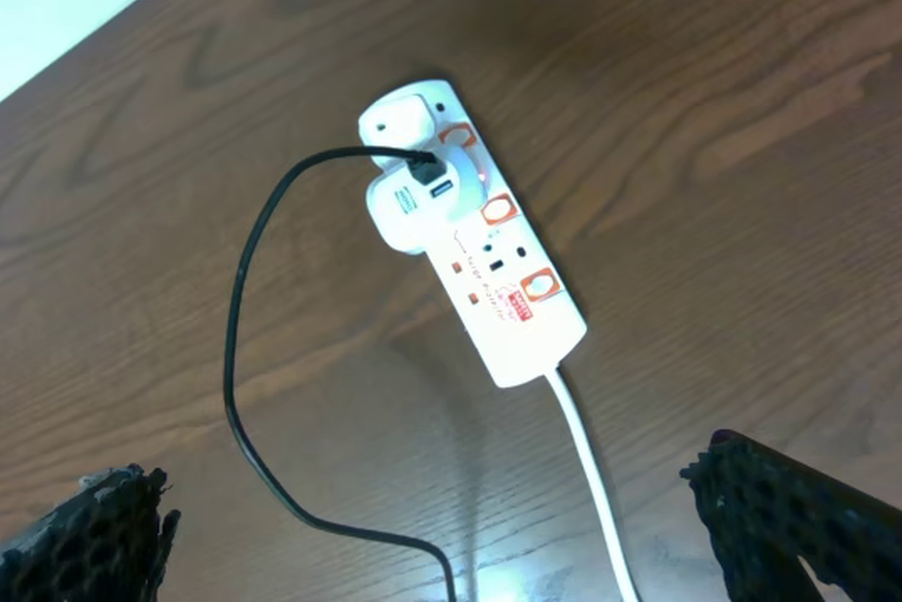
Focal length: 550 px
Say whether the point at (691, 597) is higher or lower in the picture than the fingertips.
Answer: lower
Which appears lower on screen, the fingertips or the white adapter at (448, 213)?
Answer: the fingertips
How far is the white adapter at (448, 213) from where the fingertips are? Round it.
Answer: 9 in
